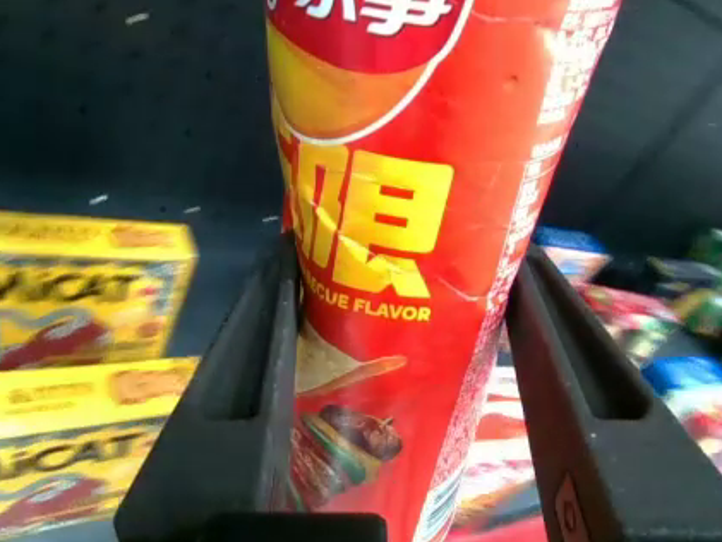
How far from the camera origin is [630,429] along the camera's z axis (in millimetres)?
80

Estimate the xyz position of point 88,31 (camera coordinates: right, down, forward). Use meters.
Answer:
(-0.163, -0.143, 0.334)

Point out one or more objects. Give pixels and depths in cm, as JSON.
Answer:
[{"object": "red chips canister", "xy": [400, 216], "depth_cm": 8.8}]

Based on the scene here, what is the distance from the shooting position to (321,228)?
3.73 inches

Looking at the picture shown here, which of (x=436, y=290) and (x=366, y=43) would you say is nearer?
(x=366, y=43)

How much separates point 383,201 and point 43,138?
0.362 meters

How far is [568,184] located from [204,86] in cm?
41.2

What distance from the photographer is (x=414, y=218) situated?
0.289ft

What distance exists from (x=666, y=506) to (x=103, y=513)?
294 millimetres

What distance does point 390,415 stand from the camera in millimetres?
113

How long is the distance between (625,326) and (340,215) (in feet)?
1.793

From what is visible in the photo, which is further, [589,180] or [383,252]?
[589,180]

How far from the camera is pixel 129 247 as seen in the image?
303 mm

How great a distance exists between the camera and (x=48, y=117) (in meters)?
0.361

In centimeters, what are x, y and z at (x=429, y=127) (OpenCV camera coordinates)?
(1.0, -2.0, 8.0)

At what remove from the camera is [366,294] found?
0.097 metres

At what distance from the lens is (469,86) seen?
76 mm
